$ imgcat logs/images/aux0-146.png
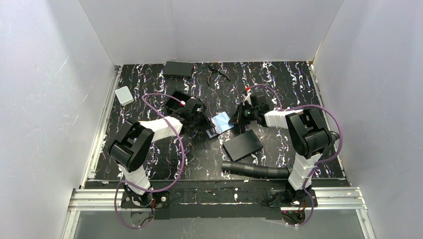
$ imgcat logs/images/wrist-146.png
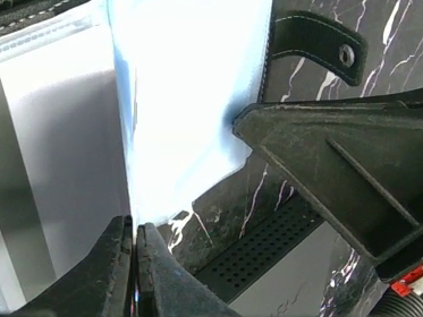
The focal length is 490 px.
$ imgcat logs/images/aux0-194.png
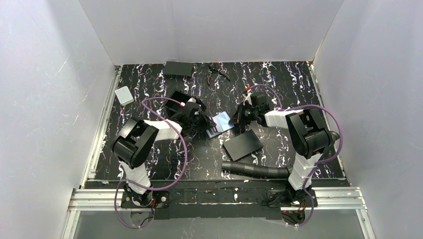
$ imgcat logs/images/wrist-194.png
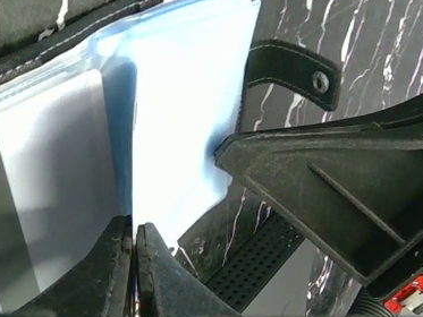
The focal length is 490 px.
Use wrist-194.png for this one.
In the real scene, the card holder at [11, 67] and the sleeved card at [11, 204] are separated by 4 cm, point to point.
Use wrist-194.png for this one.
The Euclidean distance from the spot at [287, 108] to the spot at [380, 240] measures 9 cm.
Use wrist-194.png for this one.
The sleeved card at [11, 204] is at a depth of 12 cm.
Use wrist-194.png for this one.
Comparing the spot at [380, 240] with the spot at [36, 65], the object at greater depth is the spot at [380, 240].
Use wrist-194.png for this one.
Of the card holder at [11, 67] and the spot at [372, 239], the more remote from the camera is the spot at [372, 239].
